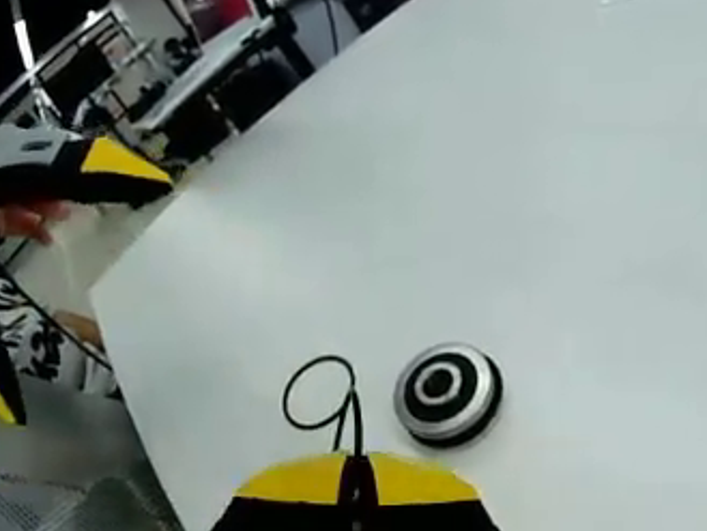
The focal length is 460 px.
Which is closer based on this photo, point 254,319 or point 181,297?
point 254,319

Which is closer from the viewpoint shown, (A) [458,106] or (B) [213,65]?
(A) [458,106]

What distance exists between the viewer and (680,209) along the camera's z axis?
18.2 cm

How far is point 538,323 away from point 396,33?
1.846 feet

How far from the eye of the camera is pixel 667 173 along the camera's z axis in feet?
0.66

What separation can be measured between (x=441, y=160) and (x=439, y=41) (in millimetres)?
267

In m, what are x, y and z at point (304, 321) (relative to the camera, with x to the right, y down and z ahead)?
(-0.030, 0.034, 0.276)

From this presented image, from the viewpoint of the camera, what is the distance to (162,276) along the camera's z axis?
433 millimetres

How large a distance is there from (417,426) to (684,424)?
103 millimetres

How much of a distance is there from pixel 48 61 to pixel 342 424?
15.756 ft

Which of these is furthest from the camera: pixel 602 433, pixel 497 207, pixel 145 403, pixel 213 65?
pixel 213 65

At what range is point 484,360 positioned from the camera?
17.5 centimetres

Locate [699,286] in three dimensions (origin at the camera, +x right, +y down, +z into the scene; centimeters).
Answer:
(14.7, 1.3, 15.4)

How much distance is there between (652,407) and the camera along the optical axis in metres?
0.14

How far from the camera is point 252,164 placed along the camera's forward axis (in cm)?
52.0

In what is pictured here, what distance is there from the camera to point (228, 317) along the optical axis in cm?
32.1

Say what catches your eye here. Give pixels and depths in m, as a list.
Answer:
- wheel (450, 396): 0.168 m

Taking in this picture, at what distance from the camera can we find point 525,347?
18.7cm
